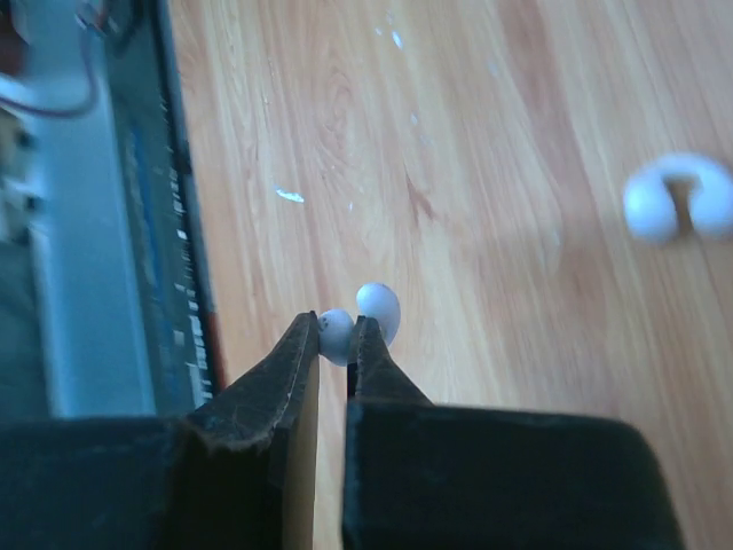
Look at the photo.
Of the point at (223, 60) and the point at (372, 233), the lower depth value goes to the point at (372, 233).
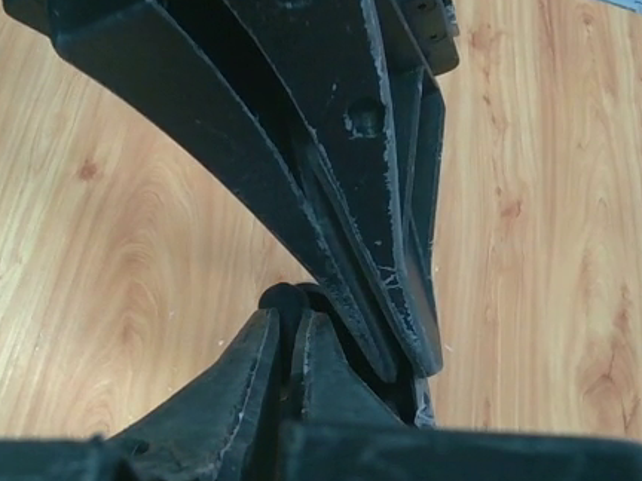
Of the point at (608, 364) and the point at (67, 288), the lower depth value goes to the point at (67, 288).
